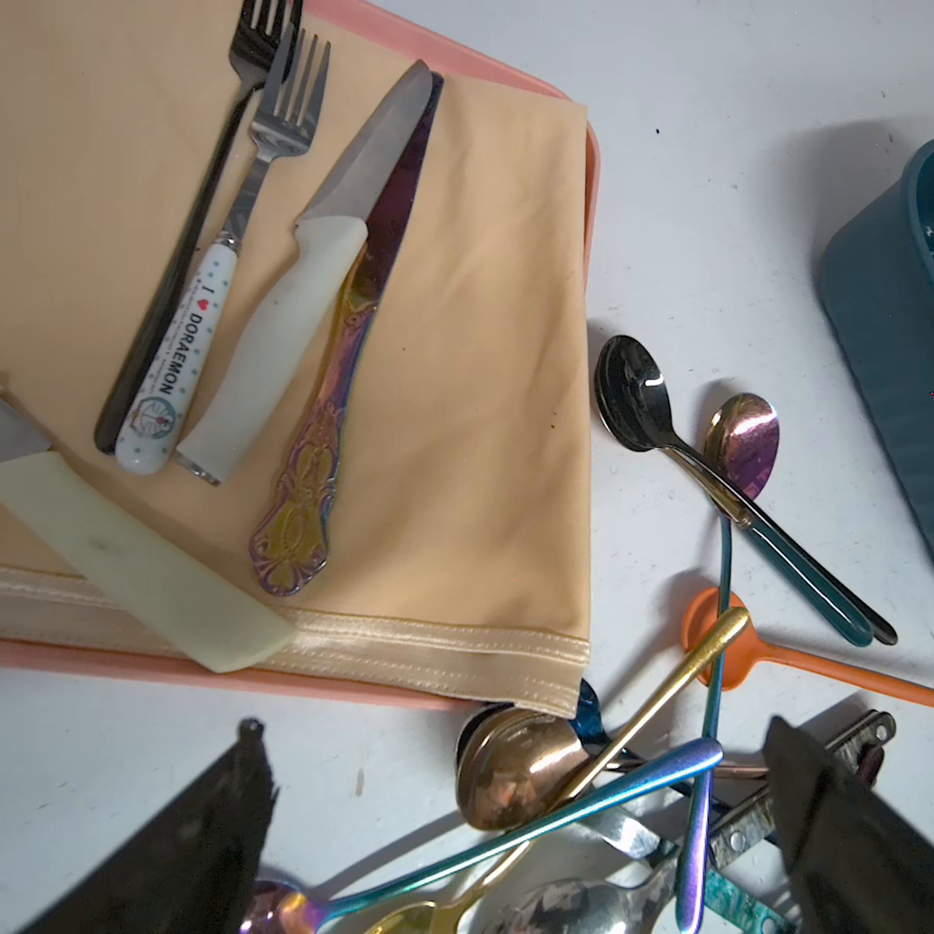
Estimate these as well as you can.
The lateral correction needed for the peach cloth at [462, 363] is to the left.
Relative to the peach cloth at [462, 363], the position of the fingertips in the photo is lower.
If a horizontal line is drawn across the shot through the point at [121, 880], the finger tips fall above it.
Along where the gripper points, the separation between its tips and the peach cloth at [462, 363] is 6.0 inches.
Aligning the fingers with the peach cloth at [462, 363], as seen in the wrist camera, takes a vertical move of 0.8 inches up.
